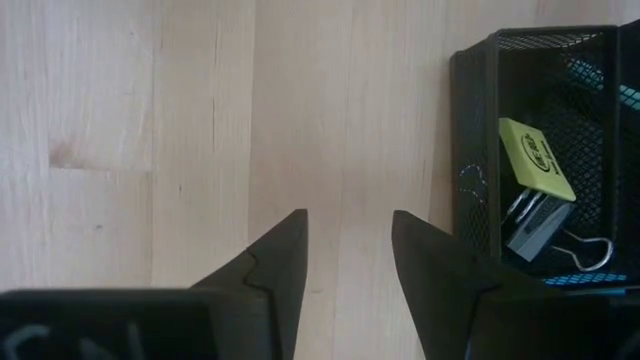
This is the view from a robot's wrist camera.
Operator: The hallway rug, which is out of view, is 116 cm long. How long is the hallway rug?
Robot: 116 cm long
Operator: Give me the range from the camera to the organizer @ (470, 150). Use cm. Just the number.
Robot: 14.6
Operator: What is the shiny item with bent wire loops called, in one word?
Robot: Clip
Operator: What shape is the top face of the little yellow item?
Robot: It is roughly rectangular.
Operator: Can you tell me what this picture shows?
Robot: A robot or hand-held gripper's two dark fingers reach over a pale wooden surface, with a black mesh organizer holding a few small items on the right.
